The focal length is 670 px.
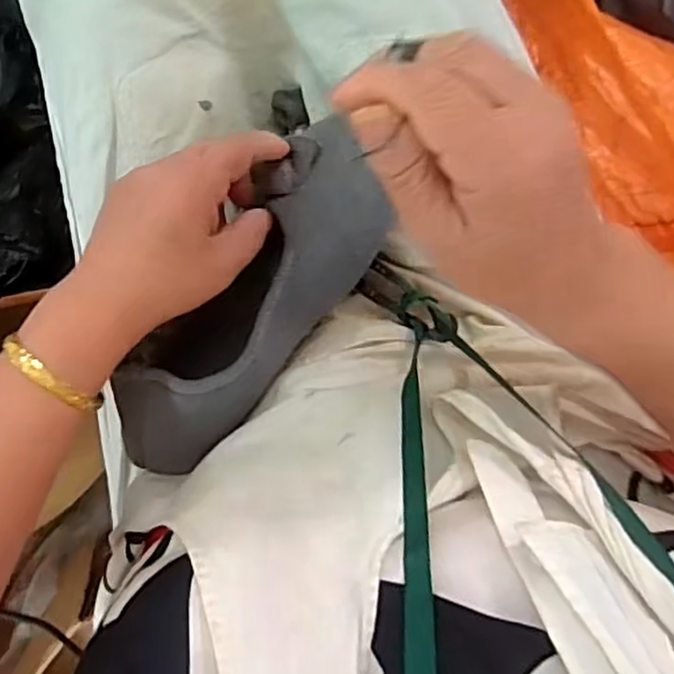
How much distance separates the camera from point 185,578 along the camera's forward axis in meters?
0.256

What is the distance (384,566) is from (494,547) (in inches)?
1.52

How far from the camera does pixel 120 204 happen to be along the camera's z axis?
33.7 cm

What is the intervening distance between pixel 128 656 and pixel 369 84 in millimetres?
214

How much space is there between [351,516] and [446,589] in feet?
0.141

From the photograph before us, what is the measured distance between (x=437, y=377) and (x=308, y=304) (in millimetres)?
78

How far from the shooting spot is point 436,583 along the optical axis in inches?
10.16

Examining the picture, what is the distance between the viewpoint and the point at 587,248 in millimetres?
288

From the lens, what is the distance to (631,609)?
0.234 m

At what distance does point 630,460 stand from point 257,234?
0.686 ft

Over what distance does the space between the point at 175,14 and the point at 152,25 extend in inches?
0.73

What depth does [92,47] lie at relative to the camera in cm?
38.9

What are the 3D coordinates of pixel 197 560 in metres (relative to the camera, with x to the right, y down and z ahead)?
(-0.054, 0.079, 0.264)

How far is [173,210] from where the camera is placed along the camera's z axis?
32.2 centimetres

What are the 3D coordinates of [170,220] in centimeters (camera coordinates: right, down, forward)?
(-8.3, -5.8, 32.1)

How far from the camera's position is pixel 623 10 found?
28.03 inches

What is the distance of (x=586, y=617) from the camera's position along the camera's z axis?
228 millimetres

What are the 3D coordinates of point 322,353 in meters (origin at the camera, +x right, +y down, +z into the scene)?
(-0.012, 0.006, 0.405)
